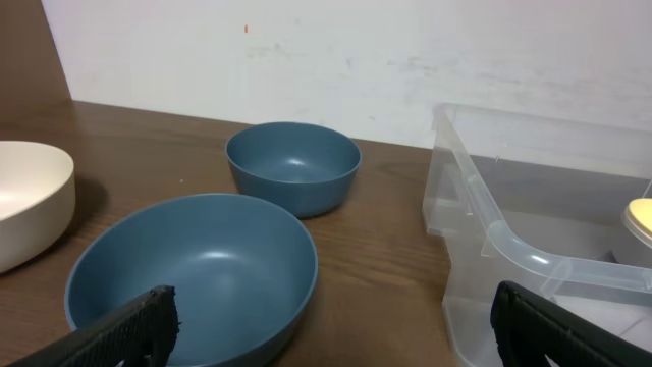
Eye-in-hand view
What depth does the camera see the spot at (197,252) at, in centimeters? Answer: Approx. 30.5 centimeters
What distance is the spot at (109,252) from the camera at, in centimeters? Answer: Approx. 24.7 centimeters
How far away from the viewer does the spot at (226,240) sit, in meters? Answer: Approx. 0.312 meters
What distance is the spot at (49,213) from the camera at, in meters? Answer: Approx. 0.281 meters
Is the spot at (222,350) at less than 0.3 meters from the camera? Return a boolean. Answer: True
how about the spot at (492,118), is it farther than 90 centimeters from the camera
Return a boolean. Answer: False
